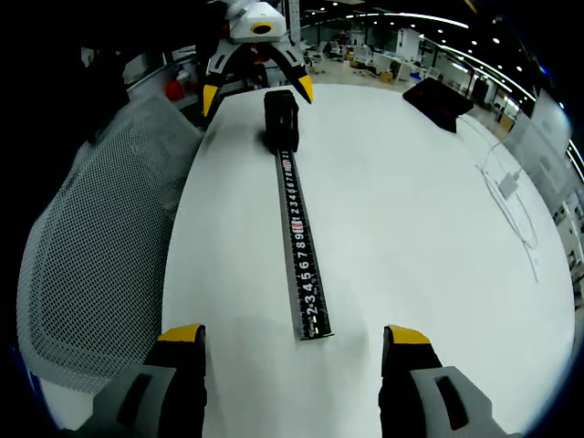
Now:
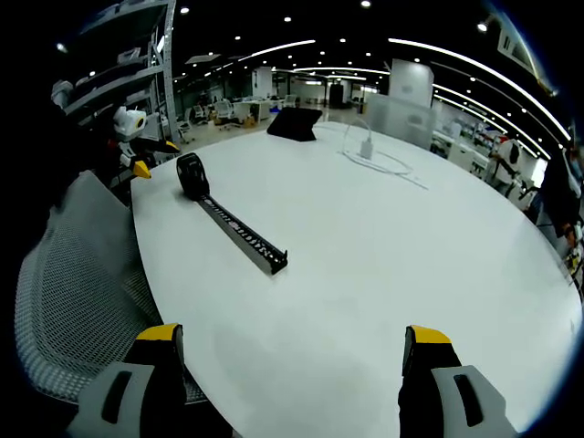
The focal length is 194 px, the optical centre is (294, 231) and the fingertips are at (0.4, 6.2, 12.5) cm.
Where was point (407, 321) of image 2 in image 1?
out of view
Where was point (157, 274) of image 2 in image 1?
[185, 230]
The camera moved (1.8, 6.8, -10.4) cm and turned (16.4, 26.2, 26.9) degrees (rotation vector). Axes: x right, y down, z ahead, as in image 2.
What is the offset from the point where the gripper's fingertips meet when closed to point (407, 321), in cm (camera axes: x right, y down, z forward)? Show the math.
Same point in image 1: out of view, so can't triangulate
Depth ~ 16.4 cm
Right of the camera ~ 12.0 cm
Down from the camera ~ 9.6 cm
Offset = (right, down, depth) - fingertips = (12.0, 9.6, 16.4) - (0.4, 6.2, 12.5) = (11.6, 3.4, 3.9) cm
Would the fingertips close on that exact spot? no
